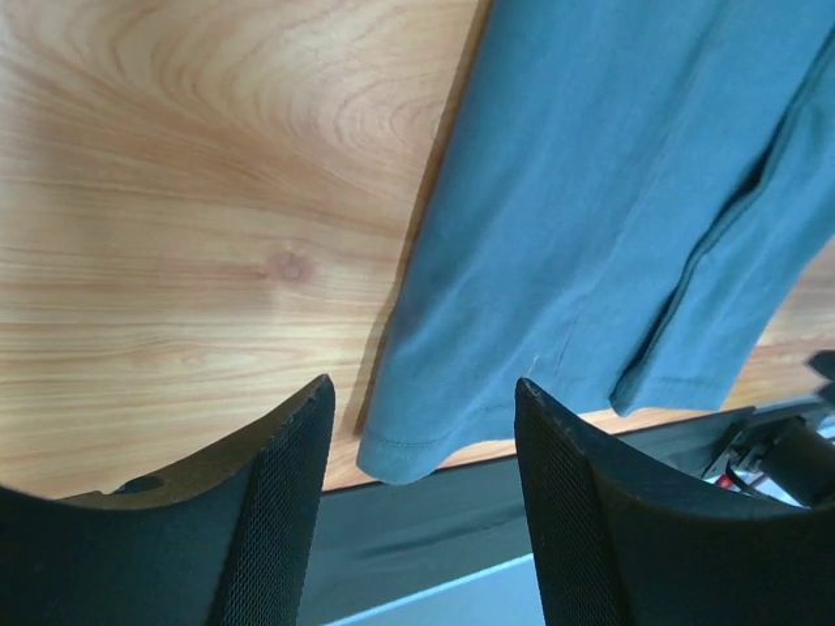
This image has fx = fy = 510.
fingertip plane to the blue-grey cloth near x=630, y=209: 0.086 m
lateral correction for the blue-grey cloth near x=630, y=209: Right
